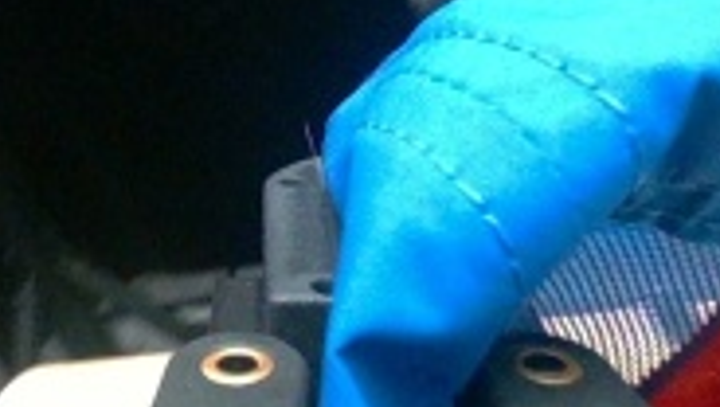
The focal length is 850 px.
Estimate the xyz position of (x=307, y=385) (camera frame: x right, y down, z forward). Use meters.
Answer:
(-0.005, 0.016, 0.075)

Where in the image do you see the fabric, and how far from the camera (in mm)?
(682, 103), 78 mm

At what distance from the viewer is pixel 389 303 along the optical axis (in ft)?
0.237

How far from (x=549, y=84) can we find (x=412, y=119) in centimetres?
1.2

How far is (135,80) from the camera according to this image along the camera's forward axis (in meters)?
1.445

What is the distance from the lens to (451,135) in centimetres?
7.7

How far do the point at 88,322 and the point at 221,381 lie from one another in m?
1.668

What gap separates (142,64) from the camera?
4.682ft

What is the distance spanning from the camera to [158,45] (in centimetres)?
139.9

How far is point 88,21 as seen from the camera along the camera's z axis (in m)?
1.395

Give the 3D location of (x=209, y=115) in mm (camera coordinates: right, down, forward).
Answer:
(-266, -153, 1461)

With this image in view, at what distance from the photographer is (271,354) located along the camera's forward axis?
79 millimetres

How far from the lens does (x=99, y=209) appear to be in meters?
1.619
